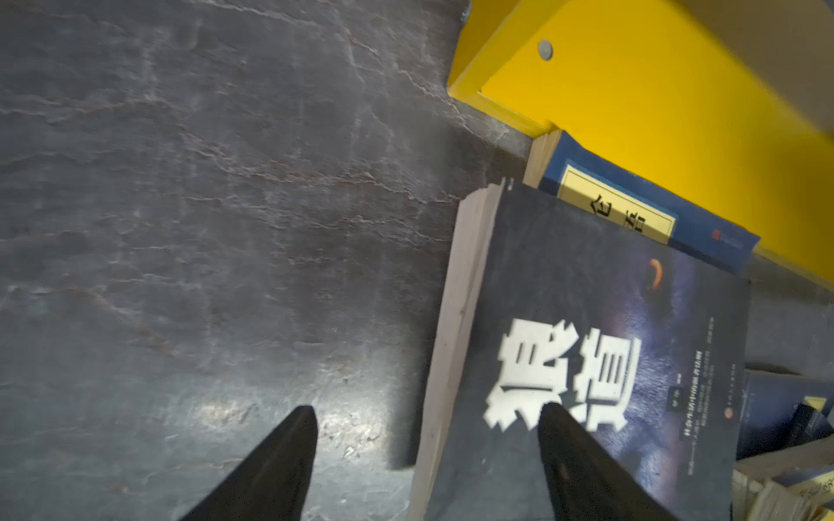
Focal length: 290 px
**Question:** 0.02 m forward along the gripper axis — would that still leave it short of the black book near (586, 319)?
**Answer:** yes

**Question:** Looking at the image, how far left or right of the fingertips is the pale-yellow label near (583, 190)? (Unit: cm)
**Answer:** 8.8 cm to the right

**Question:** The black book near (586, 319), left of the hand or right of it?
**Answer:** right

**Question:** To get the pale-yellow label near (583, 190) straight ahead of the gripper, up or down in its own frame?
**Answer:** up

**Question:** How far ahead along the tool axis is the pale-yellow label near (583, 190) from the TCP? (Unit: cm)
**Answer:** 9.4 cm

